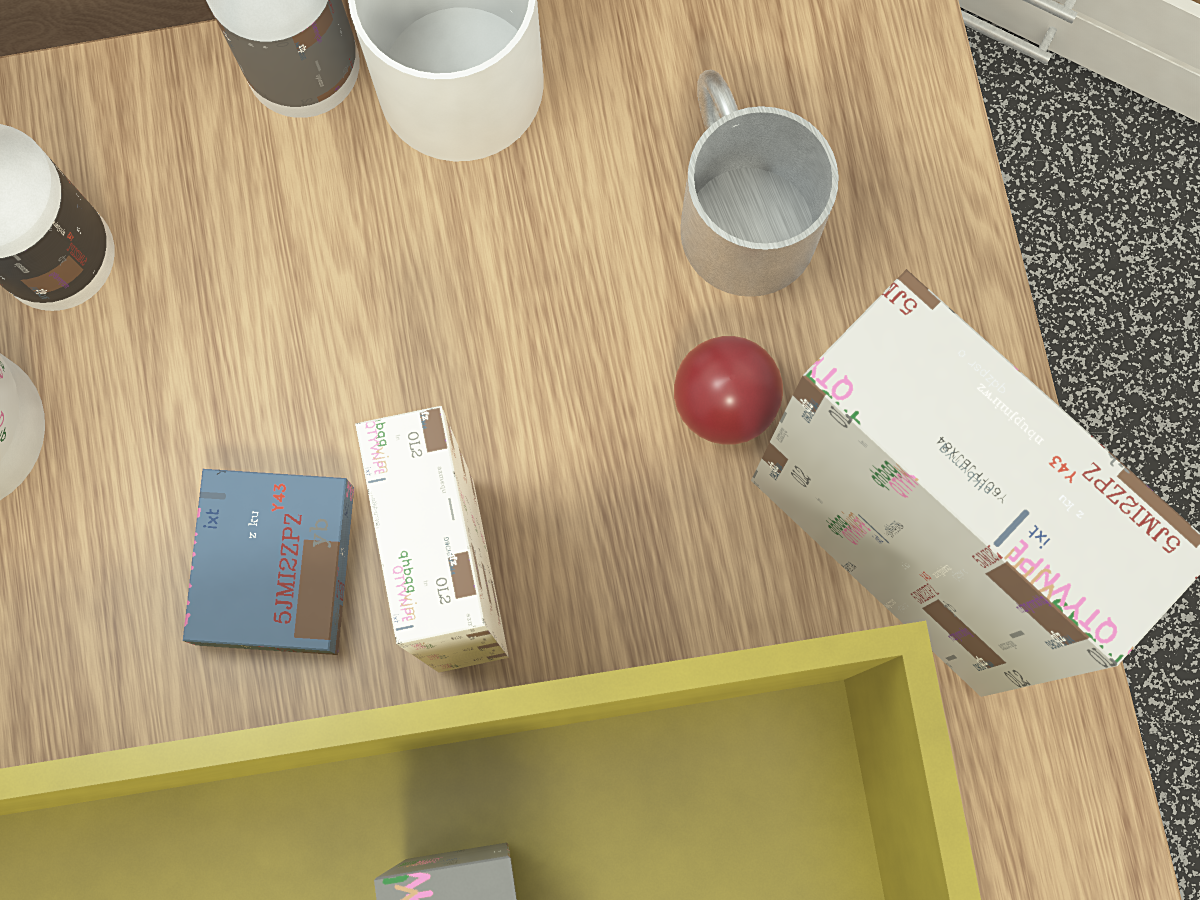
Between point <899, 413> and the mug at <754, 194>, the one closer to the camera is point <899, 413>.
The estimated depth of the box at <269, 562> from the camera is 32 inches.
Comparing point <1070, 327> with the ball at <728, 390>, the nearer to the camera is the ball at <728, 390>.
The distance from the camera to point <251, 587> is 32 inches.
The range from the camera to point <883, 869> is 32 inches.
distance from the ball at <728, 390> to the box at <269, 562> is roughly 10 inches
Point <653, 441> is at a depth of 34 inches.
